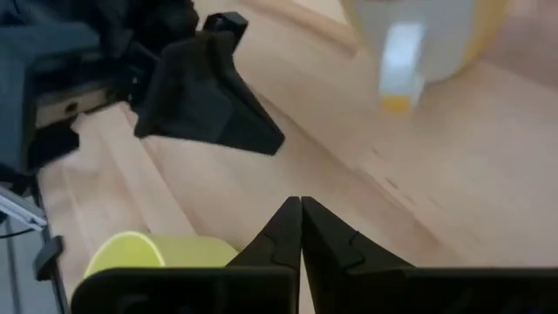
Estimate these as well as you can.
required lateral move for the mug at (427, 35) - right
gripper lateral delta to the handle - right: 48 mm
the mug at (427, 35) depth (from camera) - 134 mm
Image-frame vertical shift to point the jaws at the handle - up
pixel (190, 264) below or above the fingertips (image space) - below
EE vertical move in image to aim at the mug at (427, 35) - up
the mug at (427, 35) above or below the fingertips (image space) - above
